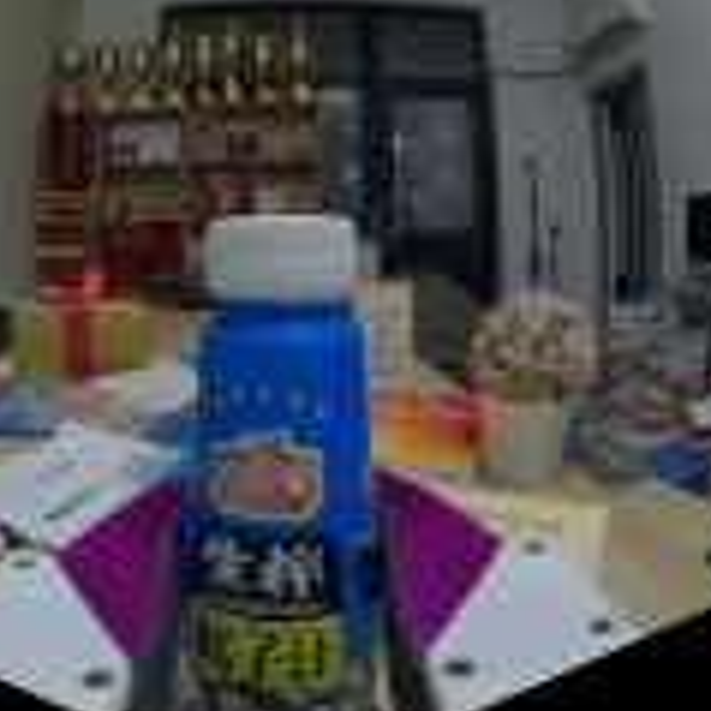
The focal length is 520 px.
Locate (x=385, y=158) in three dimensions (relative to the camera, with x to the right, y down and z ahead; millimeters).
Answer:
(222, -1285, 3273)

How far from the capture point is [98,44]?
275.1cm

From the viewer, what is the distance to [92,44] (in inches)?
107.86

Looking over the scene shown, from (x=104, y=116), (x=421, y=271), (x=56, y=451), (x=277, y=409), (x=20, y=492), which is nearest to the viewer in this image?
(x=277, y=409)

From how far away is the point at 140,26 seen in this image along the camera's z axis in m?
2.782

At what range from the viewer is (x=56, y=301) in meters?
0.702

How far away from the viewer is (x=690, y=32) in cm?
195.6

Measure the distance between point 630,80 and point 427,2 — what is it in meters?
1.567

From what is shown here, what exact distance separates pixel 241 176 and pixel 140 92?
85.6 cm

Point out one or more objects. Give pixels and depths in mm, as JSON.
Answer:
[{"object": "bottle", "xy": [283, 474], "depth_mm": 103}]

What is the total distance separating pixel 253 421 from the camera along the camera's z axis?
0.102 metres

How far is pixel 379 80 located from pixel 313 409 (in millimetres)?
3585

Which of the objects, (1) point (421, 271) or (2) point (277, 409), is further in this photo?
(1) point (421, 271)

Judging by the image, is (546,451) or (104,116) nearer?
(546,451)

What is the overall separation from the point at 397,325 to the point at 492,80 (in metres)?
3.280

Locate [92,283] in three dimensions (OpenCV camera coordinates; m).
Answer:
(-0.428, -0.109, 0.774)

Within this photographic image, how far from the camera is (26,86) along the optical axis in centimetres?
232.9

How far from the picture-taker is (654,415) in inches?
70.57
